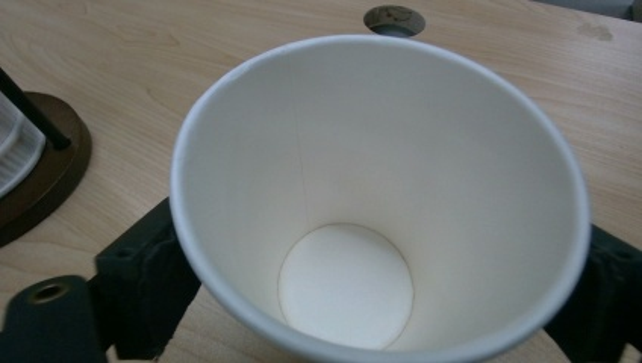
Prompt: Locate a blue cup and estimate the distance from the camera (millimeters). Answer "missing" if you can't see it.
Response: missing

